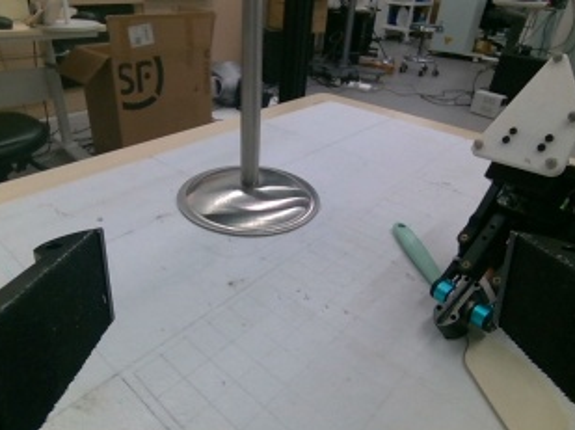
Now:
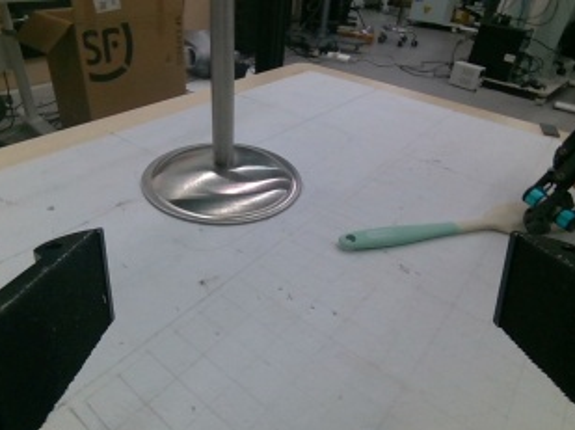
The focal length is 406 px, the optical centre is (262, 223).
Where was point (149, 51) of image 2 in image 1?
[179, 81]
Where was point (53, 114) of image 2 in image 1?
[86, 140]
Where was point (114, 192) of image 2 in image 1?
[153, 207]
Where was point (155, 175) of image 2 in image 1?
[189, 193]
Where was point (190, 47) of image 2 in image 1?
[216, 77]
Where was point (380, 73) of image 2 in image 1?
[401, 102]
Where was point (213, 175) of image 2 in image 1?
[240, 194]
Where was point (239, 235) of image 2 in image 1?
[262, 245]
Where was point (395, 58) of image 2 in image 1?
[416, 87]
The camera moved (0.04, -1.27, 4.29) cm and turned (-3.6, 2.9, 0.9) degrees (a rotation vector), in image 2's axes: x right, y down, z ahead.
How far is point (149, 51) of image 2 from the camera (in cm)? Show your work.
Same point in image 1: (179, 81)
Lens distortion: small
Corrected for the turn = (179, 81) rotated by (3.6, -2.9, -0.9) degrees = (152, 51)
Shift in x = 152 - 149 = 3 px, too small to triangulate
Depth by eye ~ 174.1 cm
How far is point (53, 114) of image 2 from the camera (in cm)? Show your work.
Same point in image 1: (86, 140)
Lens distortion: small
Corrected for the turn = (86, 140) rotated by (3.6, -2.9, -0.9) degrees = (57, 114)
Shift in x = 57 - 53 = 4 px, too small to triangulate
Depth by eye ~ 201.4 cm
